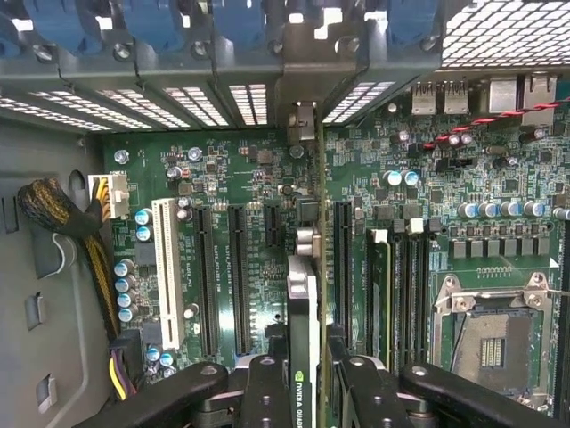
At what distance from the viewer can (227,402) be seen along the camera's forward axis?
9.2cm

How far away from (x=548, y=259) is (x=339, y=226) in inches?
5.29

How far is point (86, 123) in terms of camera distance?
0.161 meters

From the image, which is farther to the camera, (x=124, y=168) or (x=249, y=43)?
(x=124, y=168)

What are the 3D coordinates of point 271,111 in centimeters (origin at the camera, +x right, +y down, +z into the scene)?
(-0.6, -4.7, 15.3)

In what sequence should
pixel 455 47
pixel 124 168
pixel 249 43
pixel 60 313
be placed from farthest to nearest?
pixel 124 168 > pixel 60 313 > pixel 455 47 > pixel 249 43

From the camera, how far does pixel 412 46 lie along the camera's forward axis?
9.4cm

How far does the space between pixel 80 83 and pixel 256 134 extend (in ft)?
0.367

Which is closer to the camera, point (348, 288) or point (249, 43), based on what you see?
point (249, 43)

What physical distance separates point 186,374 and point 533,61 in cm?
19.2

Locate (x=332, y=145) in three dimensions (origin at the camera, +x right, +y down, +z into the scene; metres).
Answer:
(0.028, -0.042, 0.204)

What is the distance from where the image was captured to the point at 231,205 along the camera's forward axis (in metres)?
0.199

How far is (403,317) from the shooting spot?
21.4 centimetres

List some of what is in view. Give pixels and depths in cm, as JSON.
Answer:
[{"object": "green motherboard", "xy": [223, 178], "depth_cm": 20.3}, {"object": "gpu", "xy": [302, 295], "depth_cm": 13.7}, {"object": "CPU socket", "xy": [489, 340], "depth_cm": 21.9}]

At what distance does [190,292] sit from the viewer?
0.208m

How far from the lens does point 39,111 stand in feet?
0.420

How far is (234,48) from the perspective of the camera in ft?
0.300

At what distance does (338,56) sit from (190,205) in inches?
5.19
